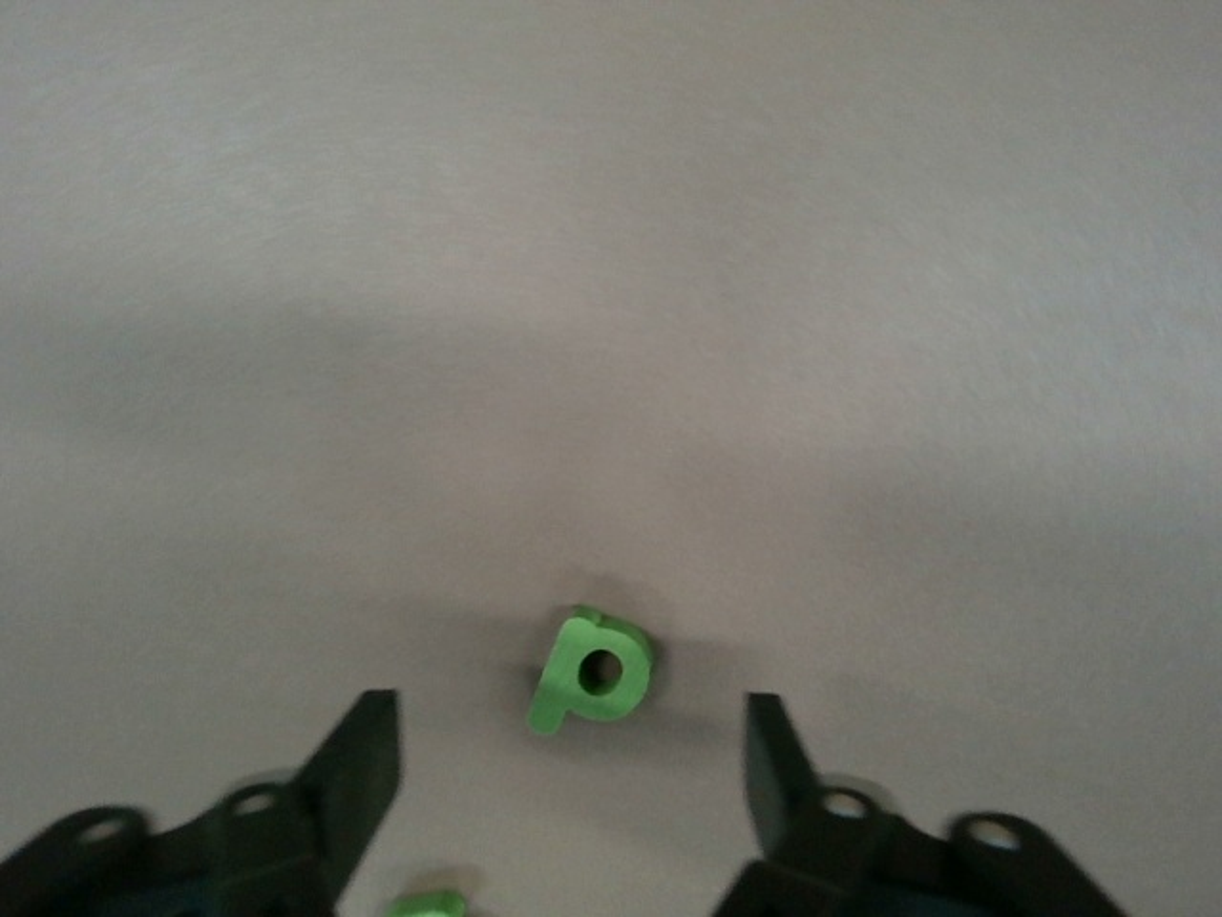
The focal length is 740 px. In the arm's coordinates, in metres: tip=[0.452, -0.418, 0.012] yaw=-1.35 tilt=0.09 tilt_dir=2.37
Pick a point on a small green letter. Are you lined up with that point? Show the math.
Small green letter: at (596, 640)
Where the gripper would land: (577, 720)
Offset right in the image ≈ 0.006 m
Offset up in the image ≈ 0.020 m
Image right, in the arm's axes = (cos(yaw), sin(yaw)) = (cos(-1.35), sin(-1.35)) = (0.219, -0.976)
Image up, in the arm's axes = (-sin(yaw), cos(yaw)) = (0.976, 0.219)
Move = offset right × image right + offset up × image up = 0.006 × (0.219, -0.976) + 0.020 × (0.976, 0.219) = (0.021, -0.001) m
Goal = tip + move = (0.452, -0.418) + (0.021, -0.001) = (0.473, -0.419) m
Distance to move = √(0.021² + (-0.001)²) = 0.021 m
Lined up (within 0.02 m)? 0.021 ≥ 0.02, so no
